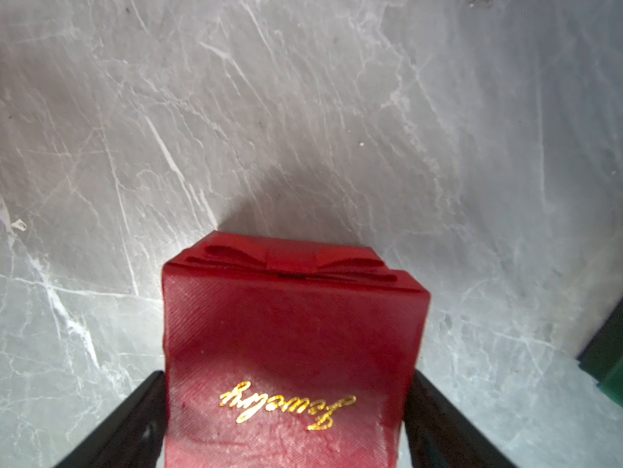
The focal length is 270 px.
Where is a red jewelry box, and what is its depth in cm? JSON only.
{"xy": [295, 323], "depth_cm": 8.5}
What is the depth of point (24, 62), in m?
0.13
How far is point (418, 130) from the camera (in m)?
0.13
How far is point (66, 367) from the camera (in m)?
0.16
